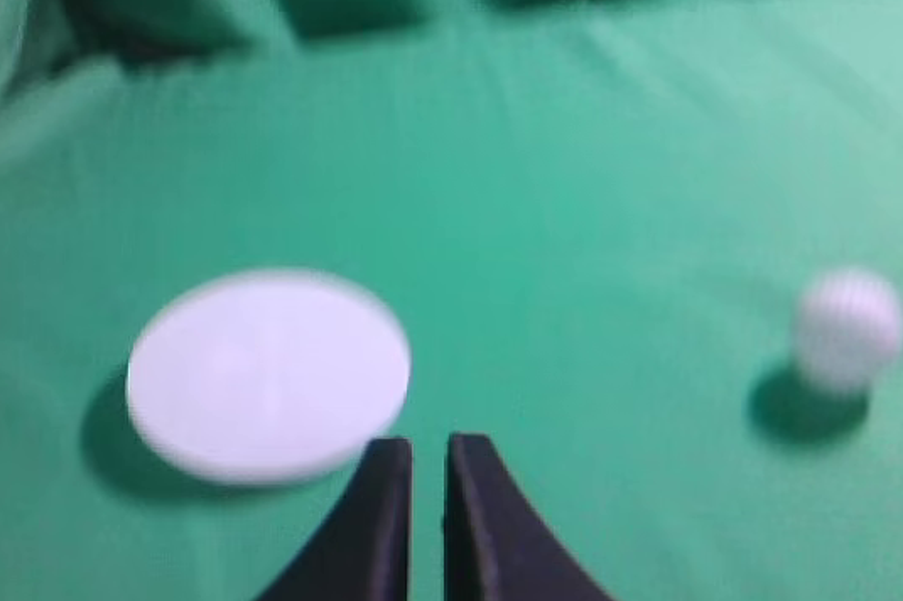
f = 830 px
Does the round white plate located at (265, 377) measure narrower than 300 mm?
Yes
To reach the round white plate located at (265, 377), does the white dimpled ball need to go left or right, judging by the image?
Left
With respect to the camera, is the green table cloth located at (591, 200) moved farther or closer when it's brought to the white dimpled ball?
Closer
